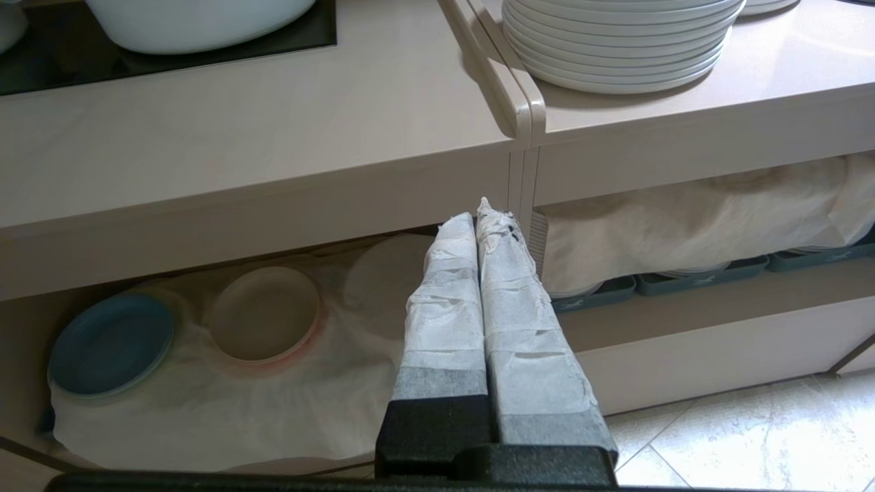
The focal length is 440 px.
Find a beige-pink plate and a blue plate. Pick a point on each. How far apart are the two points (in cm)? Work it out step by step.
Beige-pink plate: pixel (263, 314), depth ≈ 80.1 cm
Blue plate: pixel (110, 346), depth ≈ 77.8 cm
Gap in the image plane ≈ 27.3 cm
Depth gap = 80.1 - 77.8 = 2.3 cm
Total distance = √(gap in the image plane² + depth gap²) = √(27.3² + 2.3²) = 27.4 cm
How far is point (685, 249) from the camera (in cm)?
73.5
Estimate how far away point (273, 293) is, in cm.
82.3
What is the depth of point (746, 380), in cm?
105.6
